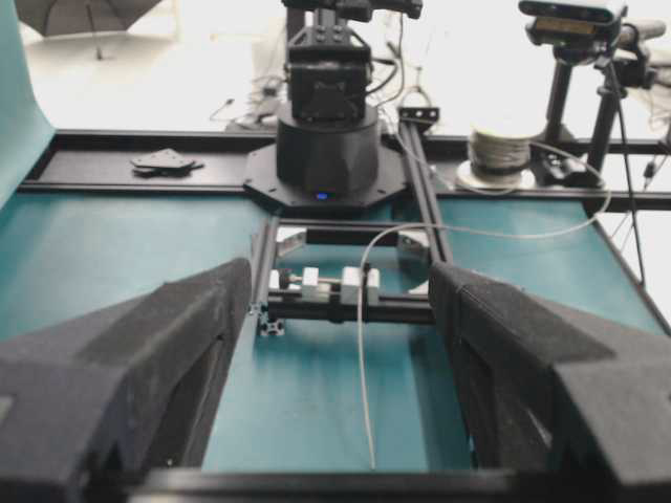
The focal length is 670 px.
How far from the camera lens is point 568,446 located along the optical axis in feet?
0.293

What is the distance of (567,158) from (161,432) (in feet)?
2.883

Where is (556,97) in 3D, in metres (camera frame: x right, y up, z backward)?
(0.316, 0.203, -0.903)

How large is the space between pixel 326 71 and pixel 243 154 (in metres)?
0.222

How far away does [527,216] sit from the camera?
79.2 cm

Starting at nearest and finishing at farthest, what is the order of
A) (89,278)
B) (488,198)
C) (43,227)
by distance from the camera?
(89,278)
(43,227)
(488,198)

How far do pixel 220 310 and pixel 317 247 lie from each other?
0.572 m

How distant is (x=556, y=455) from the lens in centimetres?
9.4

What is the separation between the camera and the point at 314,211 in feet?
2.555

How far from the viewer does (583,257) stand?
71.5cm

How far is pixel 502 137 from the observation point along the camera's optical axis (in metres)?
0.821

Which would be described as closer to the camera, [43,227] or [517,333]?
[517,333]

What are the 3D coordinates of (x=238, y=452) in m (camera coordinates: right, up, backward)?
(-0.061, -0.146, -0.476)

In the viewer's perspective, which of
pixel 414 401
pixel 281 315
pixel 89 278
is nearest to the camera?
pixel 414 401

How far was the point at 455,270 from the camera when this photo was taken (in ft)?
0.486

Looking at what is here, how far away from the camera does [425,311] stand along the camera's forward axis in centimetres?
57.1

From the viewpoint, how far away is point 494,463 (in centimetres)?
12.3

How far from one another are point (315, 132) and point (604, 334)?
0.681 m

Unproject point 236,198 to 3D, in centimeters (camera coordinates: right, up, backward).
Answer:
(-10.7, 6.0, -81.7)

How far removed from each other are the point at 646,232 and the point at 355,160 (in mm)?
345

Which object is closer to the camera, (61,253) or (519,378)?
(519,378)

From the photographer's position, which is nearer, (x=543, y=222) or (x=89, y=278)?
(x=89, y=278)

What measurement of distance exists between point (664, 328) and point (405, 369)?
0.822 feet
